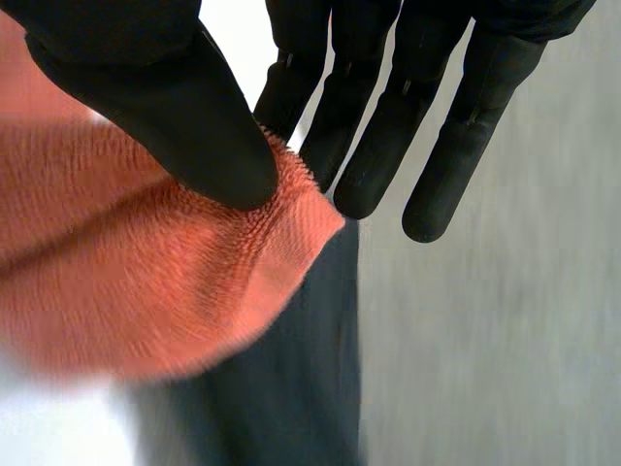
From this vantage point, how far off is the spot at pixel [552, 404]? 570 mm
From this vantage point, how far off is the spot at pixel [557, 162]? 500 mm
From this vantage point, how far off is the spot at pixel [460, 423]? 626 mm
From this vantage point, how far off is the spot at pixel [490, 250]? 552 mm
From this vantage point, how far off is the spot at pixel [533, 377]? 571 mm
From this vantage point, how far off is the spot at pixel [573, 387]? 555 mm
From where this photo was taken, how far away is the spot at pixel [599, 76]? 465 mm
